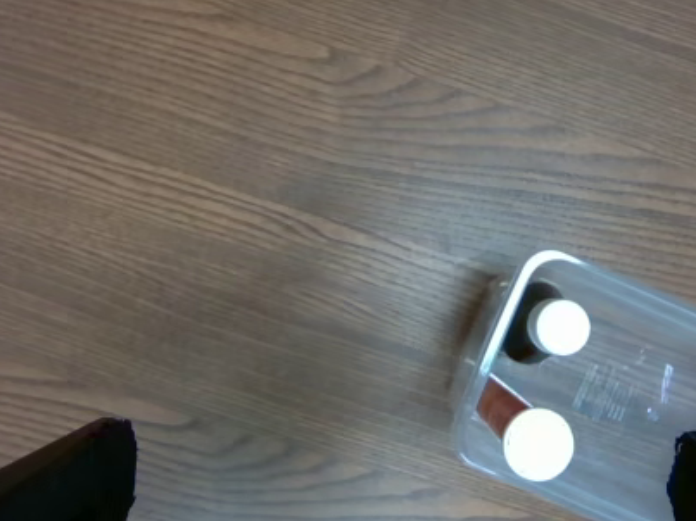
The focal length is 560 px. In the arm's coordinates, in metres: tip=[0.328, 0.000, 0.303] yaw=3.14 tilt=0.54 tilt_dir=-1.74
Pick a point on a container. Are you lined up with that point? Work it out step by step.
Container: at (672, 373)
Going straight down, the gripper lands at: (358, 330)
Gap right in the image ≈ 0.236 m
Gap up in the image ≈ -0.033 m
Image right, in the arm's axes = (cos(yaw), sin(yaw)) = (cos(3.14), sin(3.14)) = (-1.000, 0.002)
Image up, in the arm's axes = (-sin(yaw), cos(yaw)) = (-0.002, -1.000)
Move = gap right · image right + gap up · image up = 0.236 · (-1.000, 0.002) + (-0.033) · (-0.002, -1.000) = (-0.236, 0.033) m
New position = tip + move = (0.328, 0.000) + (-0.236, 0.033) = (0.092, 0.033) m
Distance to move = √((-0.236)² + 0.033²) = 0.238 m
Lined up (within 0.02 m)? 0.238 ≥ 0.02, so no
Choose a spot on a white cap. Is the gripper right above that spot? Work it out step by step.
White cap: at (539, 440)
Going straight down, the gripper lands at: (358, 330)
Gap right in the image ≈ 0.083 m
Gap up in the image ≈ -0.043 m
Image right, in the arm's axes = (cos(yaw), sin(yaw)) = (cos(3.14), sin(3.14)) = (-1.000, 0.002)
Image up, in the arm's axes = (-sin(yaw), cos(yaw)) = (-0.002, -1.000)
Move = gap right · image right + gap up · image up = 0.083 · (-1.000, 0.002) + (-0.043) · (-0.002, -1.000) = (-0.083, 0.043) m
New position = tip + move = (0.328, 0.000) + (-0.083, 0.043) = (0.245, 0.043) m
Distance to move = √((-0.083)² + 0.043²) = 0.093 m
Lined up (within 0.02 m)? 0.093 ≥ 0.02, so no
